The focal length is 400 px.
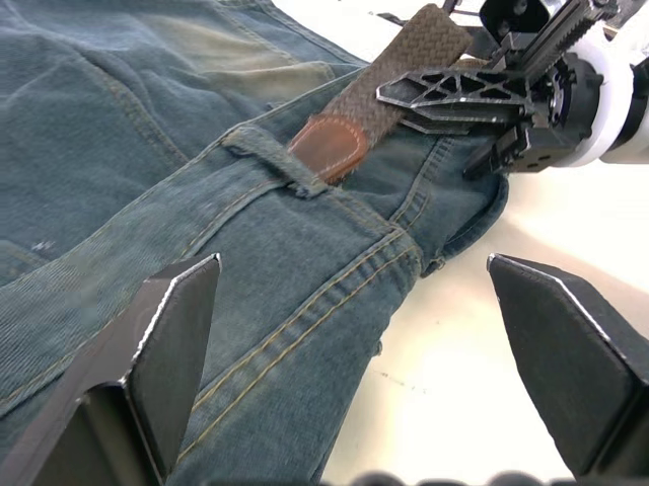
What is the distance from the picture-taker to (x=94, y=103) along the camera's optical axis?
21.3 cm

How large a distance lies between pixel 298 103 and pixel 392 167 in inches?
2.80

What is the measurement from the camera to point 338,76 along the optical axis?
36.1 cm

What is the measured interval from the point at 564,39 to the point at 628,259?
167mm

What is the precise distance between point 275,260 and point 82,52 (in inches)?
7.21

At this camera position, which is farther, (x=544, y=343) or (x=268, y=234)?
(x=268, y=234)

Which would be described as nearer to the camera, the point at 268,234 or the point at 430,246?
the point at 268,234

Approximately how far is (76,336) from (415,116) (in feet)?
0.58

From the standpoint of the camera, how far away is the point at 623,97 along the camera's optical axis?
189mm

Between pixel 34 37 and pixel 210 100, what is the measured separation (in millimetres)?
99

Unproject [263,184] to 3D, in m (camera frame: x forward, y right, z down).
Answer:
(0.181, -0.026, -0.024)

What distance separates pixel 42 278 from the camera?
0.14 metres

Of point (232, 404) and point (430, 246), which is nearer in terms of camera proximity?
point (232, 404)

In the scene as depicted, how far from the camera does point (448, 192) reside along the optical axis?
0.23 metres

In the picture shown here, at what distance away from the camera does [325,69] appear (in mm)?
362

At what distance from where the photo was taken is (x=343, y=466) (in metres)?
0.13

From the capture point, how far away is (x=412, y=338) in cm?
17.5

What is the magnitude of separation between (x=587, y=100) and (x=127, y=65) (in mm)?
259

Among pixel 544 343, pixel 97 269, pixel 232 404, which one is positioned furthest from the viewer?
pixel 97 269

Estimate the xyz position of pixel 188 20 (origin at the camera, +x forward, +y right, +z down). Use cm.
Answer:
(37.4, -12.5, -20.4)

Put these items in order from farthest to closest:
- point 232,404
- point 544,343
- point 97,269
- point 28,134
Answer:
point 28,134 → point 97,269 → point 232,404 → point 544,343

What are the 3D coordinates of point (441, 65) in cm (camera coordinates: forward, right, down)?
(20.6, 6.3, -8.9)

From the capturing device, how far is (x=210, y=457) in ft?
0.38
